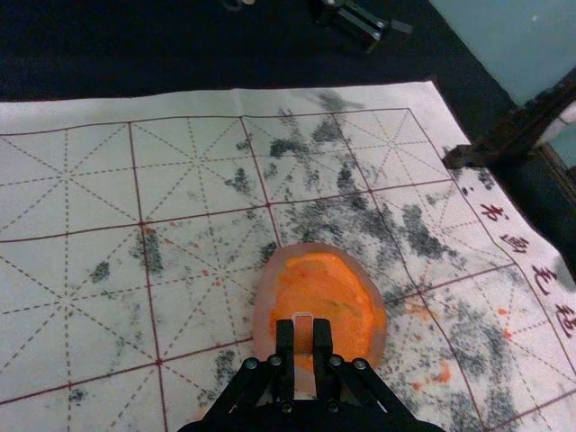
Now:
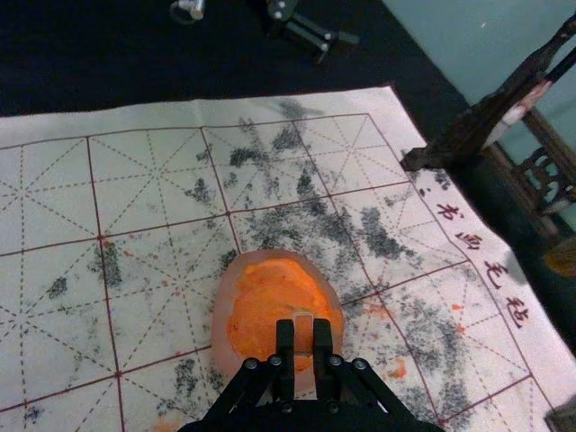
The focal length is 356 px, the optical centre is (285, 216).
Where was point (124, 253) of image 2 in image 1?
[165, 240]
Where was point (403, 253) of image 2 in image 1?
[446, 253]
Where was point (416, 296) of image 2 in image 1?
[460, 298]
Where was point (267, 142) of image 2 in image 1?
[307, 134]
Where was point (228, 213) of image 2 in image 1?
[268, 205]
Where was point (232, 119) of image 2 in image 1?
[272, 109]
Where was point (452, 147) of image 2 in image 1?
[499, 145]
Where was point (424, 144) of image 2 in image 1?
[468, 141]
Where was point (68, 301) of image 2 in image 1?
[111, 286]
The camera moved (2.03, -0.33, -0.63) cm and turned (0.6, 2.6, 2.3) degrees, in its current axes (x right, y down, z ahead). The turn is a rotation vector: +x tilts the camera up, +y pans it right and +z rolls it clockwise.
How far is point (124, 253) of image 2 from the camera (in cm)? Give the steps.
In image 1: (165, 240)
Lens distortion: small
Corrected for the turn = (165, 240) rotated by (-0.6, -2.6, -2.3) degrees = (148, 249)
Shift in x = 148 - 124 = 24 px
Pixels from centre = 148 - 285 = -137 px
Depth = (focal length * move right - pixels from centre * move ahead) / shift = (356 * 2.03 - (-137) * (-0.63)) / 24 = (722.68 - 86.31) / 24 = 636.37 / 24 = 26.5 cm
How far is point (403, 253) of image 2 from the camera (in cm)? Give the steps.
In image 1: (446, 253)
Lens distortion: small
Corrected for the turn = (446, 253) rotated by (-0.6, -2.6, -2.3) degrees = (428, 250)
Shift in x = 428 - 403 = 25 px
Pixels from centre = 428 - 285 = 143 px
Depth = (focal length * move right - pixels from centre * move ahead) / shift = (356 * 2.03 - 143 * (-0.63)) / 25 = (722.68 - (-90.09)) / 25 = 812.77 / 25 = 32.5 cm
